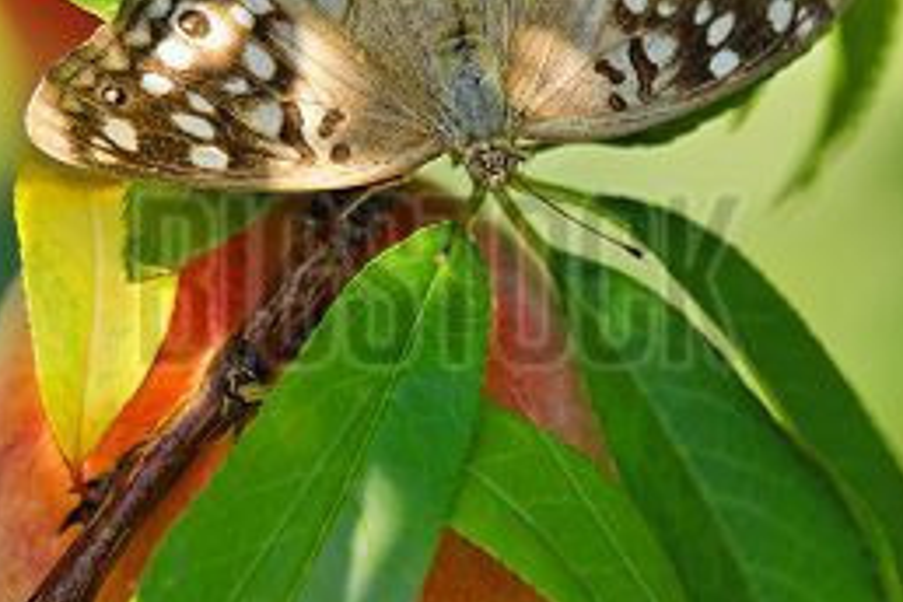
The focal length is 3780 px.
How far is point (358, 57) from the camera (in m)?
0.296
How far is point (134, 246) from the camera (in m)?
0.290
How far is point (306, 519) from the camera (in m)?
0.258
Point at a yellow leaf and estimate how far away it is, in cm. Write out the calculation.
Position in the image: (85, 302)
Opposite edges: (61, 166), (99, 439)
Span in pixels = √((99 − 61)² + (439 − 166)²) = 276 px
Real span ≈ 2.1 cm
Depth = focal length × real span / span in pixels = 3780 × 2.1 / 276 = 28.8 cm
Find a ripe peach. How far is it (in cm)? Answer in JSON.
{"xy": [460, 596], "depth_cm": 30.0}
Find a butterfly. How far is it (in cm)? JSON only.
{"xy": [428, 5], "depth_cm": 30.5}
